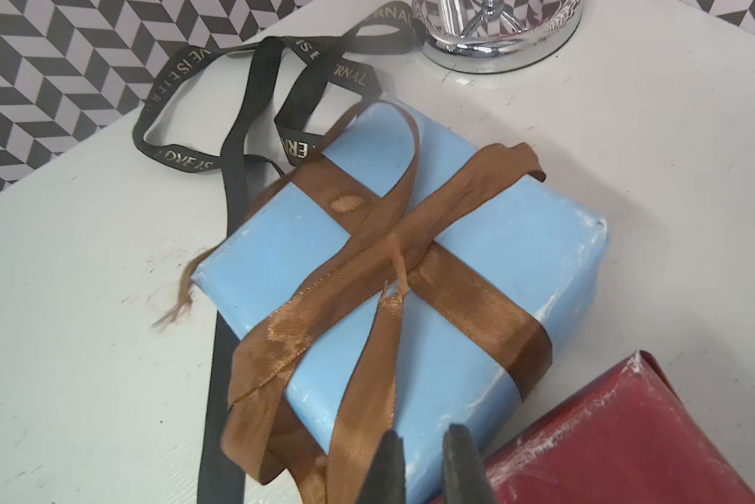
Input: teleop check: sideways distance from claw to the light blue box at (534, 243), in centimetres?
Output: I'd say 5.5 centimetres right.
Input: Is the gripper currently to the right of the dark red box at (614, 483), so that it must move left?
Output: no
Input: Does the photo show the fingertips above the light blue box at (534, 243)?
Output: No.
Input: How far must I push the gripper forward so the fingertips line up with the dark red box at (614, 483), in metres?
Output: 0.013 metres in the pointing direction.
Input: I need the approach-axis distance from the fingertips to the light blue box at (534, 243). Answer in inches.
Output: Something like 3.4 inches.
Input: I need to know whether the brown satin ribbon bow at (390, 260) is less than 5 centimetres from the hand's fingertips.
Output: no
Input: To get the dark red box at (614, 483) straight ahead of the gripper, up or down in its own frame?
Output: Go down.
